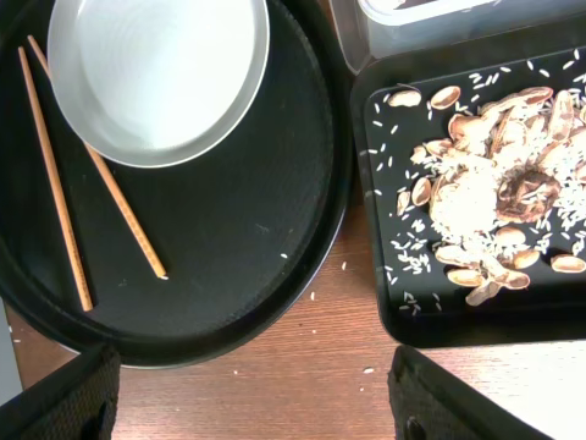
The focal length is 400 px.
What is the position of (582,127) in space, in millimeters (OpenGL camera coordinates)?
(186, 60, -275)

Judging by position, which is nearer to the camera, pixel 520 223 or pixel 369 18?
pixel 369 18

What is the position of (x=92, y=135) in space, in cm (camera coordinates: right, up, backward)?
(-16.7, 7.0, -31.2)

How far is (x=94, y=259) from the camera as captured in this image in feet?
1.102

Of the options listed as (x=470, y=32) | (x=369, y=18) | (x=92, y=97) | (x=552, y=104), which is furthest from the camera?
(x=92, y=97)

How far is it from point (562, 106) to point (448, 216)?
9.9 cm

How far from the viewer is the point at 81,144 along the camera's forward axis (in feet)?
1.081

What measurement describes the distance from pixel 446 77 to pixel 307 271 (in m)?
0.167

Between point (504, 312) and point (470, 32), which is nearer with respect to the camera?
point (470, 32)

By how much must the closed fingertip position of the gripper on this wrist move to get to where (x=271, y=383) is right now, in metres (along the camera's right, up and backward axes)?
(-0.008, -0.099, -0.230)

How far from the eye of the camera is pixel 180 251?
32.4cm

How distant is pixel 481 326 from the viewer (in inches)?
11.05

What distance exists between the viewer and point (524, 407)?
0.979ft

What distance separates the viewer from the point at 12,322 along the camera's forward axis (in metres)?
0.358

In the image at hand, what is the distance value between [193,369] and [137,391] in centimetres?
6.1

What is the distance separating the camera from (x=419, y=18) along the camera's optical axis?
19.4cm

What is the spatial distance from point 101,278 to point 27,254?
0.081m

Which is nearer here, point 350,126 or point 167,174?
point 350,126

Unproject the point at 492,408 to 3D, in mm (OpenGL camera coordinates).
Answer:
(32, -31, -67)

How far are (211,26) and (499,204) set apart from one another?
0.246m

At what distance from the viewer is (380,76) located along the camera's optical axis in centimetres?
28.0

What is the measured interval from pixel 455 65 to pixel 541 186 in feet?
0.316

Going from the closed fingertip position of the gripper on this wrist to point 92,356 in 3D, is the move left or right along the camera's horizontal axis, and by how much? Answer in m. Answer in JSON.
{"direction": "left", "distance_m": 0.032}

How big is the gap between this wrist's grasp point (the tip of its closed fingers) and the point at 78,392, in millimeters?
38

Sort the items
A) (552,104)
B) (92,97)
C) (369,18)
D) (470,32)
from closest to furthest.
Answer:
(369,18) → (470,32) → (552,104) → (92,97)

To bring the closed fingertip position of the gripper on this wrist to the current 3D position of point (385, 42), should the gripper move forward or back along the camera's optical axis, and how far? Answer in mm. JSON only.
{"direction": "forward", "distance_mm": 141}

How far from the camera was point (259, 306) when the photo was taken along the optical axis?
314 mm
